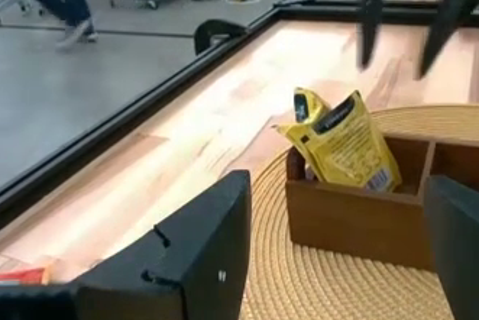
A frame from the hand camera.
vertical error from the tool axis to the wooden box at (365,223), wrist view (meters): down: 0.11
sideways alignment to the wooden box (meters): right: 0.03
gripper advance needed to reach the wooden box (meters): 0.15
